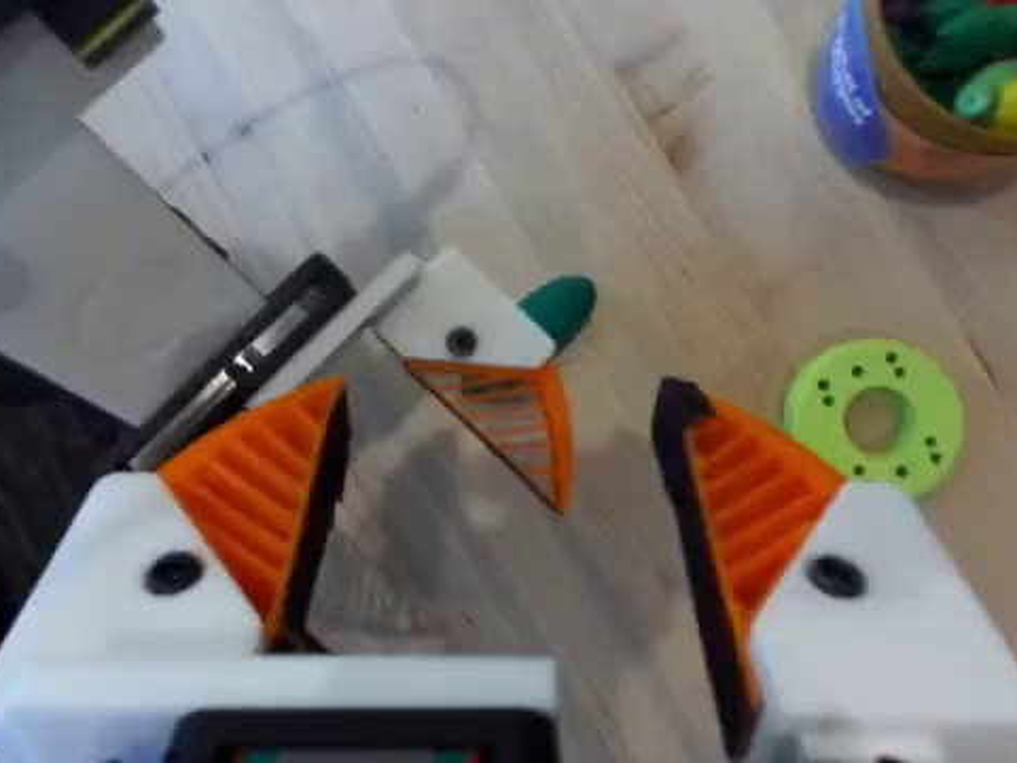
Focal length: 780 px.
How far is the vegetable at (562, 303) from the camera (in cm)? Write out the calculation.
Actual size ≈ 3.0 cm
Opposite edges: (545, 283), (582, 326)
Size in the image = √((582 - 545)² + (326 - 283)²) = 57 px
Depth = focal length × actual size / size in the image = 780 × 3.0 / 57 = 41.1 cm
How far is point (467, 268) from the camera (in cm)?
26.4
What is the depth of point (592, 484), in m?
0.428
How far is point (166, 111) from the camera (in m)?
0.451
